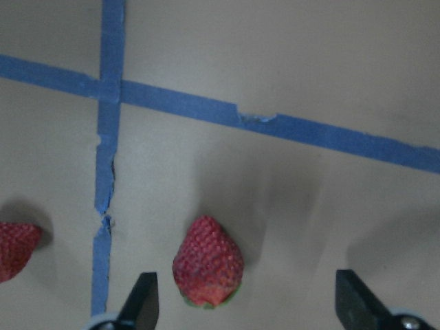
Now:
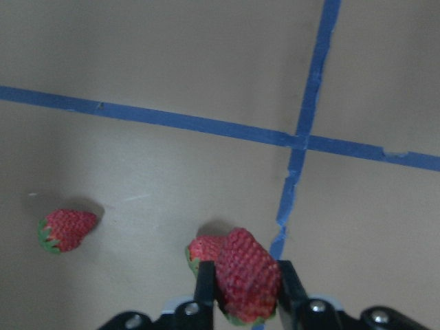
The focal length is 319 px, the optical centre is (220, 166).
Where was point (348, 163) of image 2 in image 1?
[186, 129]
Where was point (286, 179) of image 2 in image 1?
[97, 147]
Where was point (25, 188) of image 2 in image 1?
out of view
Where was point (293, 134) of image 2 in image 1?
[97, 77]
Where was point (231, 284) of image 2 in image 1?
out of view
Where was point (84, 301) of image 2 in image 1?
out of view
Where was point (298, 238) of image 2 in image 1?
[128, 233]
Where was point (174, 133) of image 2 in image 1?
out of view
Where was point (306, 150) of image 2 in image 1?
[120, 103]
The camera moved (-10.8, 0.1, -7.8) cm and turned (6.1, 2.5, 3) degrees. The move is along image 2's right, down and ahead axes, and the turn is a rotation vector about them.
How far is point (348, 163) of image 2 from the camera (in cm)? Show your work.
Same point in image 1: (186, 129)
Lens distortion: small
With the camera's turn undone = (186, 129) rotated by (-6.1, -2.5, -3) degrees = (171, 165)
Disparity in x = 171 − 348 = -177 px
Pixels from centre = 171 − 220 = -49 px
Depth = (focal length × move right − pixels from centre × move ahead) ÷ disparity = (319 × (-10.8) − (-49) × (-7.8)) ÷ (-177) = (-3445.2 − 382.2) ÷ (-177) = -3827.4 ÷ (-177) = 21.6 cm
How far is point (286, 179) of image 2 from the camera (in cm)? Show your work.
Same point in image 1: (97, 147)
Lens distortion: small
With the camera's turn undone = (97, 147) rotated by (-6.1, -2.5, -3) degrees = (81, 188)
Disparity in x = 81 − 286 = -205 px
Pixels from centre = 81 − 220 = -139 px
Depth = (focal length × move right − pixels from centre × move ahead) ÷ disparity = (319 × (-10.8) − (-139) × (-7.8)) ÷ (-205) = (-3445.2 − 1084.2) ÷ (-205) = -4529.4 ÷ (-205) = 22.1 cm
